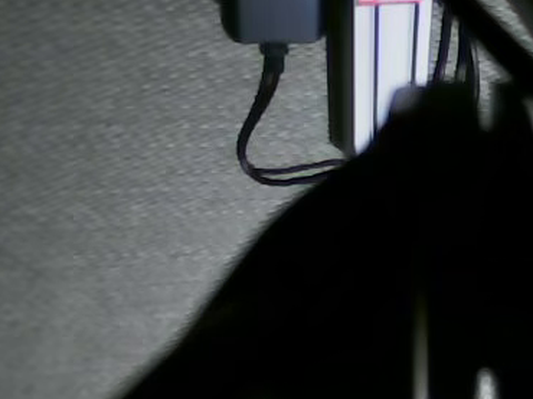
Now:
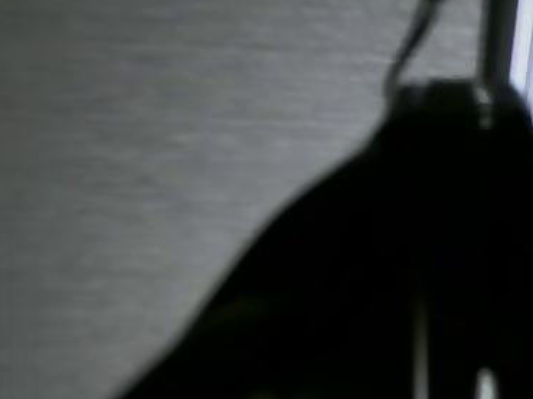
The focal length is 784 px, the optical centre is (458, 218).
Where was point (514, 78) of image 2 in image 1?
[359, 144]
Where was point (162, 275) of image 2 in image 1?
[25, 339]
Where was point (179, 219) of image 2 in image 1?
[37, 286]
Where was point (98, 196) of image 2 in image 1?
out of view
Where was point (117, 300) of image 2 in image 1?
out of view
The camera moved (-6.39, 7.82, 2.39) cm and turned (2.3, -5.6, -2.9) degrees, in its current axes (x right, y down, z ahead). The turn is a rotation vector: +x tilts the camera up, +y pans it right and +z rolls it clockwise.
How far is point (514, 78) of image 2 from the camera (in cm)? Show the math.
In image 1: (359, 144)
Lens distortion: small
Without the rotation = (359, 144) rotated by (-2.3, 5.6, 2.9) degrees = (439, 173)
Shift in y = 173 - 78 = 95 px
Pixels from centre = 173 - 218 = -45 px
Depth = (focal length · move down - pixels from centre · move ahead) / shift = (784 · 7.82 - (-45) · 2.39) / 95 = (6130.88 - (-107.55)) / 95 = 6238.43 / 95 = 65.7 cm
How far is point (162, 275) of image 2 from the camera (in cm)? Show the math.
In image 1: (25, 339)
Lens distortion: small
Without the rotation = (25, 339) rotated by (-2.3, 5.6, 2.9) degrees = (112, 346)
Shift in y = 346 - 275 = 71 px
Pixels from centre = 346 - 218 = 128 px
Depth = (focal length · move down - pixels from centre · move ahead) / shift = (784 · 7.82 - 128 · 2.39) / 71 = (6130.88 - 305.92) / 71 = 5824.96 / 71 = 82.0 cm
